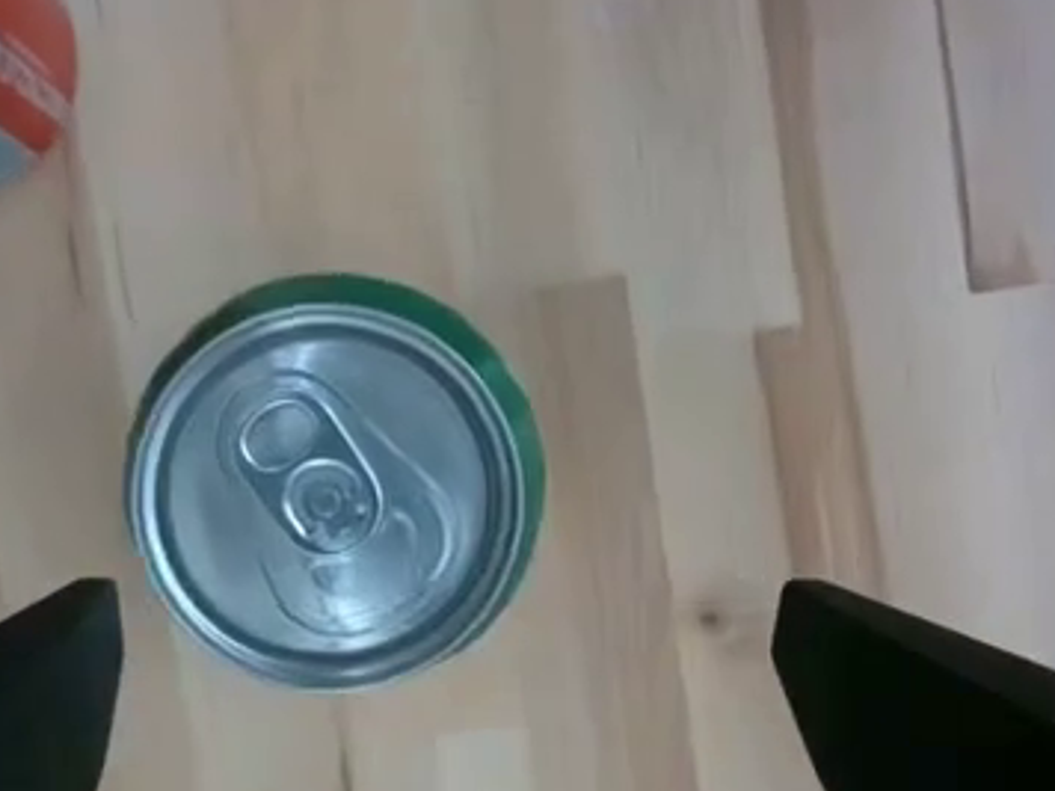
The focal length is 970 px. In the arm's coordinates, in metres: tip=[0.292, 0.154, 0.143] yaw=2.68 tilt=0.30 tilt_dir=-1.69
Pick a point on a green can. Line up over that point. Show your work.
Green can: at (327, 490)
Going straight down, the gripper lands at: (479, 584)
Gap right in the image ~ -0.020 m
Gap up in the image ~ 0.013 m
Image right, in the arm's axes = (cos(yaw), sin(yaw)) = (cos(2.68), sin(2.68)) = (-0.895, 0.445)
Image up, in the arm's axes = (-sin(yaw), cos(yaw)) = (-0.445, -0.895)
Move = gap right * image right + gap up * image up = -0.020 * (-0.895, 0.445) + 0.013 * (-0.445, -0.895) = (0.012, -0.021) m
Target = tip + move = (0.292, 0.154) + (0.012, -0.021) = (0.304, 0.133) m
Distance to move = sqrt(0.012**2 + (-0.021)**2) = 0.024 m
Lined up before the move (within 0.02 m)? 0.024 >= 0.02, so no
